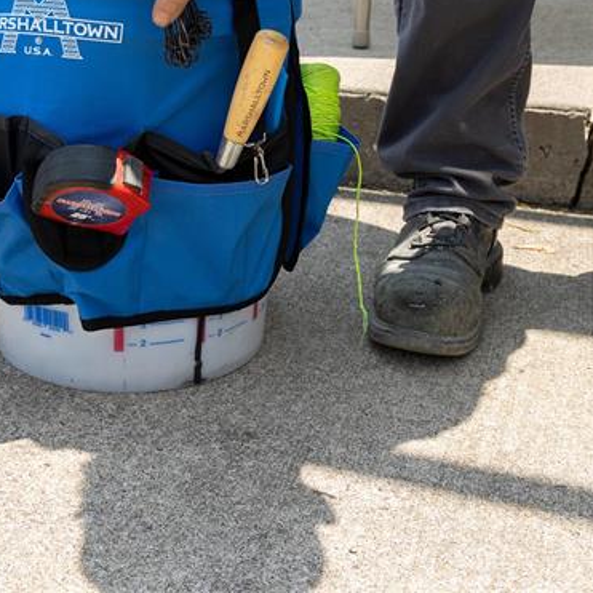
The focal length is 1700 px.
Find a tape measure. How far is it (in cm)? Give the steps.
Location: (91, 187)
Endpoints: (32, 184), (147, 191)
Size in the image = sqrt((147 - 32)^2 + (191 - 184)^2) = 115 px
True size ≈ 9.3 cm
Depth = focal length * true size / size in the image = 1700 * 9.3 / 115 = 137.5 cm
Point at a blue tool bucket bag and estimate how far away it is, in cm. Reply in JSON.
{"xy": [139, 106], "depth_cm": 143.2}
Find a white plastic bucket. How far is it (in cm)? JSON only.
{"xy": [127, 349], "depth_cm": 150.1}
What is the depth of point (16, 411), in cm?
148.8
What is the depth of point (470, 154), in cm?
172.3
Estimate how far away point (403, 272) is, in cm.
164.5
